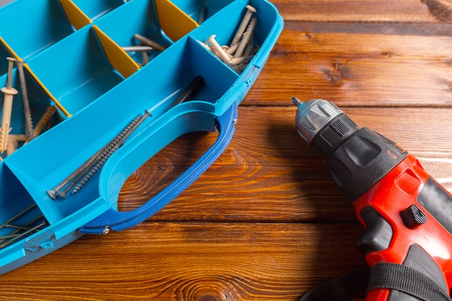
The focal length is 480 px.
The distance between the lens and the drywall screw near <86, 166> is 33 cm.
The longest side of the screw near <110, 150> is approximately 8 cm.
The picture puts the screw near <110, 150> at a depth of 33 cm.
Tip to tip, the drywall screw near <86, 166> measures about 8 cm.
